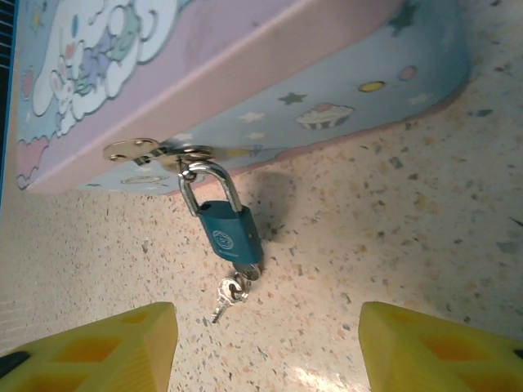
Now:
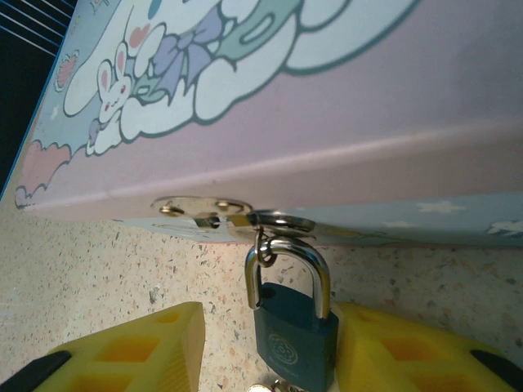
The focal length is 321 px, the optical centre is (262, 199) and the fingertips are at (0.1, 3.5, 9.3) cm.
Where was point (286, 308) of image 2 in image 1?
[217, 212]
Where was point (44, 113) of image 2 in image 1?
[20, 119]
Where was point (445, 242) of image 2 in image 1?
[307, 144]
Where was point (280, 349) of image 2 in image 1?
[221, 240]
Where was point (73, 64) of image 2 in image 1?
[31, 77]
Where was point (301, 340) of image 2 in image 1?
[229, 228]
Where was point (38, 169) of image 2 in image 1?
[28, 158]
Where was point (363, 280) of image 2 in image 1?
[275, 187]
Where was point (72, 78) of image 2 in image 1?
[33, 88]
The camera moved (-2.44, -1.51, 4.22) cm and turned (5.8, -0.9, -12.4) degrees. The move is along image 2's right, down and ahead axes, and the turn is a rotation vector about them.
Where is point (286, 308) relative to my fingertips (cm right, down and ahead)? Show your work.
In image 1: (217, 212)
Lens distortion: small
Corrected for the turn = (217, 212) rotated by (-5.8, 0.9, 12.4) degrees = (217, 235)
Shift in y = 235 - 308 = -73 px
Pixels from centre = 235 - 199 = 36 px
Depth = (focal length * move down - pixels from centre * move ahead) / shift = (321 * (-1.51) - 36 * 4.22) / (-73) = (-484.71 - 151.92) / (-73) = -636.63 / (-73) = 8.7 cm
Right of the camera = (x - centre x) * depth / focal length = (286 - 262) * 8.7 / 321 = 0.7 cm
Down from the camera = (y - centre y) * depth / focal length = (308 - 199) * 8.7 / 321 = 3.0 cm
Offset = (right, down, depth) - fingertips = (0.7, 3.0, 8.7) - (0.1, 3.5, 9.3) = (0.6, -0.5, -0.6) cm
Between the fingers? yes
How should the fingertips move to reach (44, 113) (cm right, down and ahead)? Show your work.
In image 1: (20, 119)
Lens distortion: small, but the parallax is too slight for a reliable depth
Depth: about 10.6 cm
Right of the camera = (x - centre x) * depth / focal length = (44 - 262) * 10.6 / 321 = -7.2 cm
Down from the camera = (y - centre y) * depth / focal length = (113 - 199) * 10.6 / 321 = -2.8 cm
Offset = (right, down, depth) - fingertips = (-7.2, -2.8, 10.6) - (0.1, 3.5, 9.3) = (-7.3, -6.3, 1.3) cm
Between the fingers? no
